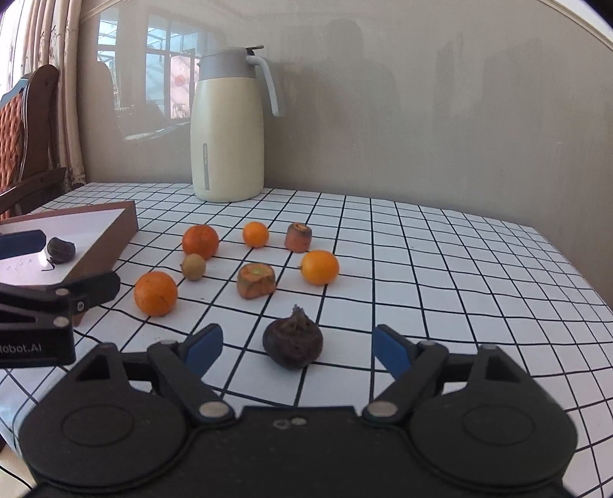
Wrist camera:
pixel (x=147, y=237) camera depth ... 0.36 m
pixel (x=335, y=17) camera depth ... 0.39 m
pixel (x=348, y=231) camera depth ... 0.39 m
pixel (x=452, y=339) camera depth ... 0.21 m
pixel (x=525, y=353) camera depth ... 0.19 m
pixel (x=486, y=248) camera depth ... 0.36 m
